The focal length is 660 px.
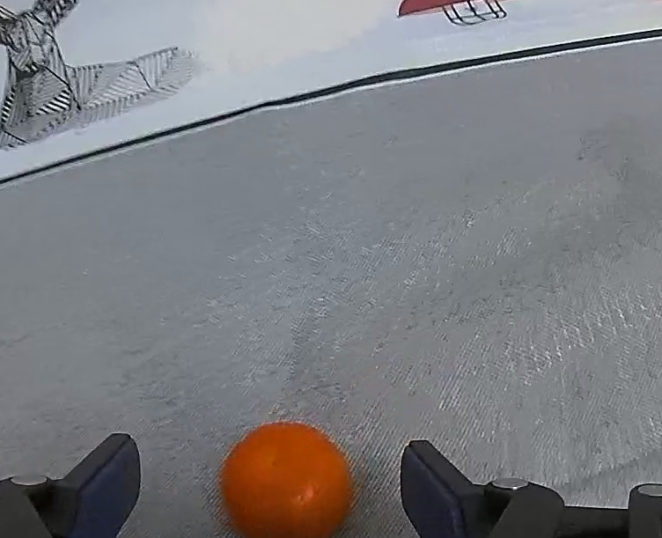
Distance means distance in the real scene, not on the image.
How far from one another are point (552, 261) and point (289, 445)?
0.12 metres

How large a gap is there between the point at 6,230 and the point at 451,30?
0.24 meters

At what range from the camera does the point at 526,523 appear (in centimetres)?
8.5

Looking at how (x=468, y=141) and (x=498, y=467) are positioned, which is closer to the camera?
(x=498, y=467)

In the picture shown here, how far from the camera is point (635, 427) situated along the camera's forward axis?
0.18 meters

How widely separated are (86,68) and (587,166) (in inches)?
10.95

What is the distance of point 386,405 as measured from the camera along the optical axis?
0.666ft

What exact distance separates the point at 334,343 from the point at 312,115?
12.4cm

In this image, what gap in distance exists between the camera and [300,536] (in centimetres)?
16.9

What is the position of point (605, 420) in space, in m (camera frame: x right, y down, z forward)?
(0.085, 0.045, 0.187)

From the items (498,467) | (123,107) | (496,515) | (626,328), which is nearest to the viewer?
(496,515)

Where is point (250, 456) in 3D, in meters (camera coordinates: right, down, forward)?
(-0.022, 0.052, 0.178)

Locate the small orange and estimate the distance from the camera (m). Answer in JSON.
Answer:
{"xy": [286, 486], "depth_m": 0.170}

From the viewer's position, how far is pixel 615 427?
0.18 meters

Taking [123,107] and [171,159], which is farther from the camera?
[123,107]

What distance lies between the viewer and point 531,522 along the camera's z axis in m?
0.09

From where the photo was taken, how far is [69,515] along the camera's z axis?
0.295ft

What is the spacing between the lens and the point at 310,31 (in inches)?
13.60
